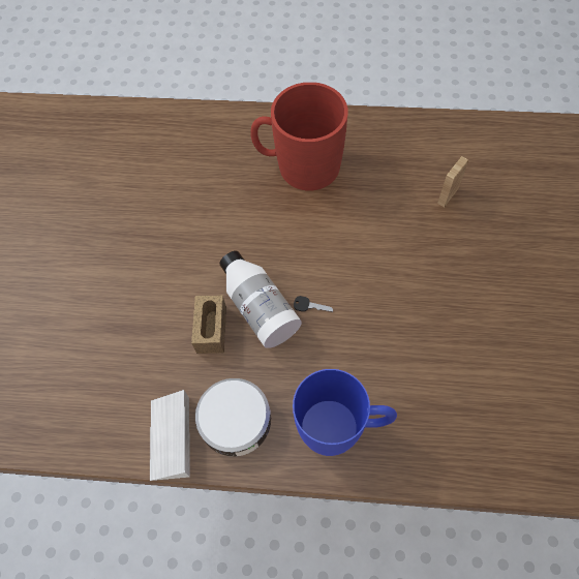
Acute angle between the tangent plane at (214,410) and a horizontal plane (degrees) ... 0
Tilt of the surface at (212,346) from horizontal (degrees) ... 88
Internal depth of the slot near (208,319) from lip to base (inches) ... 1.3
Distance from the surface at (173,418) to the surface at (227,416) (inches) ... 2.6
